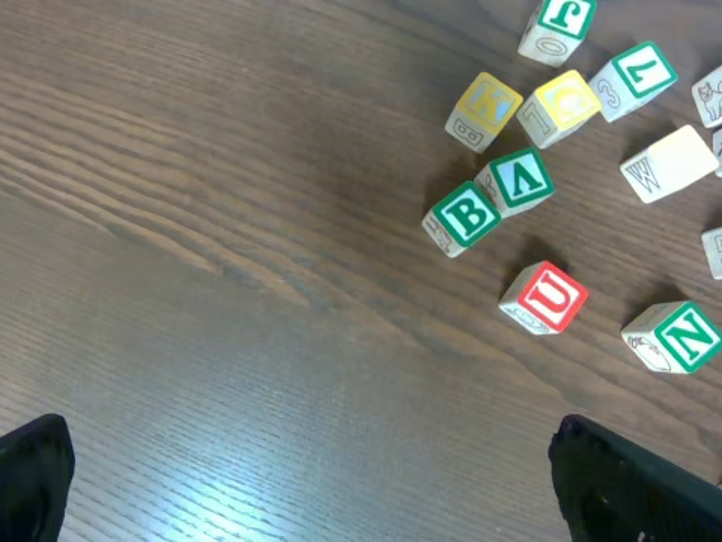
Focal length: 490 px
Q1. If I wanted my jaws lined up with the block at 673,337, how far would I slide sideways? In cm, please.
A1. Close to 20.0 centimeters right.

Q2. Along the approach axis only, how far from the fingertips to the block at 673,337? In cm, please.
A2. Approximately 15.1 centimeters.

